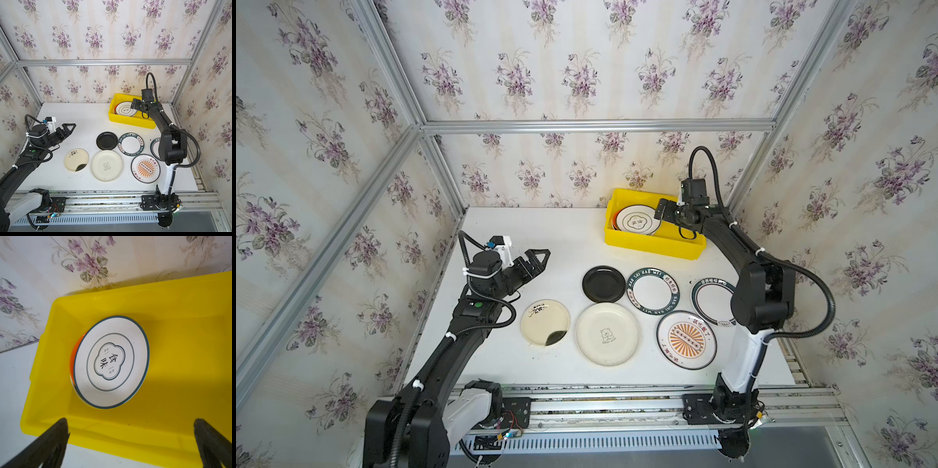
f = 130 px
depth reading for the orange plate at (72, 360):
31 cm
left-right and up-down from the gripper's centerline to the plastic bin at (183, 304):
right by 10 cm and up by 5 cm
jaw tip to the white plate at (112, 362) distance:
18 cm
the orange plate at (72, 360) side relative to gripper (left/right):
left
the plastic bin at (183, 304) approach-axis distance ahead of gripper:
19 cm
